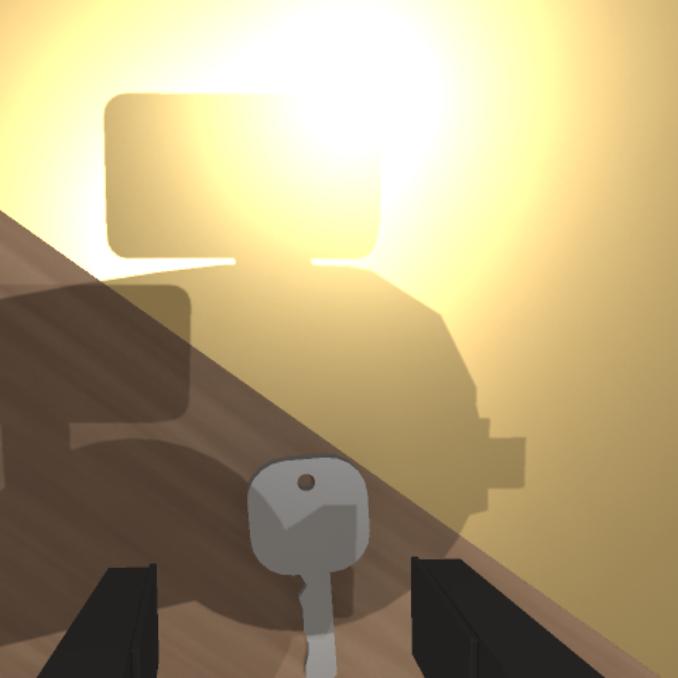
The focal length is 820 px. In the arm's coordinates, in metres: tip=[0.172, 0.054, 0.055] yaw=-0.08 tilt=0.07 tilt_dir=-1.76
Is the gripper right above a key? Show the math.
Key: at (310, 537)
Going straight down, the gripper lands at: (267, 503)
Error right in the picture ≈ 0.010 m
Error up in the picture ≈ -0.008 m
Picture right, in the arm's axes = (cos(yaw), sin(yaw)) = (cos(-0.08), sin(-0.08)) = (0.997, -0.080)
Picture up, in the arm's axes = (-sin(yaw), cos(yaw)) = (0.080, 0.997)
Move = error right × picture right + error up × picture up = 0.010 × (0.997, -0.080) + (-0.008) × (0.080, 0.997) = (0.009, -0.009) m
New position = tip + move = (0.172, 0.054) + (0.009, -0.009) = (0.181, 0.045) m
Distance to move = √(0.009² + (-0.009)²) = 0.013 m
Lined up (within 0.02 m)? 0.013 < 0.02, so yes
